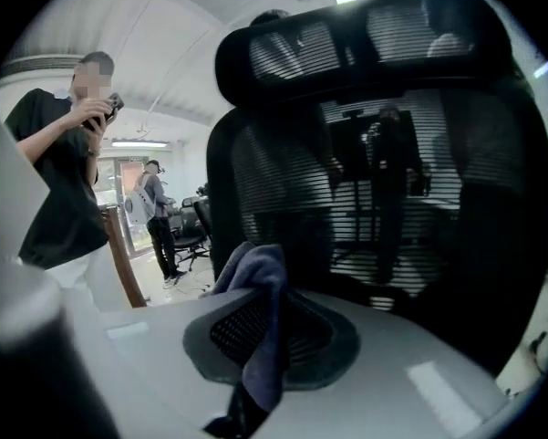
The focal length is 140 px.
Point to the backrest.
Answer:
(378,197)

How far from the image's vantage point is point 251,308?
0.267 ft

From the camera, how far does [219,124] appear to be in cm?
22.9

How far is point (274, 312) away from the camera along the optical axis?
9.9 centimetres

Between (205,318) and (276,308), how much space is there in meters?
0.060

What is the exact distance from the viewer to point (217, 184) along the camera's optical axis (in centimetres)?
23.9

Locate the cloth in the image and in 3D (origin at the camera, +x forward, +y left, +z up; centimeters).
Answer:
(268, 268), at (10.4, 0.4, -3.8)

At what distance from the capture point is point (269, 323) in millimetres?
98

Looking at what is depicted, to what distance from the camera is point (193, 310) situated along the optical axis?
6.1cm

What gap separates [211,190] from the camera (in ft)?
0.806

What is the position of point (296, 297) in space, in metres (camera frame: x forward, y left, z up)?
(0.089, -0.016, -0.055)

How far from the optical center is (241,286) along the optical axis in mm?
102

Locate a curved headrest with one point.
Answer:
(369, 42)

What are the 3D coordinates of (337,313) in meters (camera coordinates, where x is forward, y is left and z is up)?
(0.062, -0.034, -0.051)
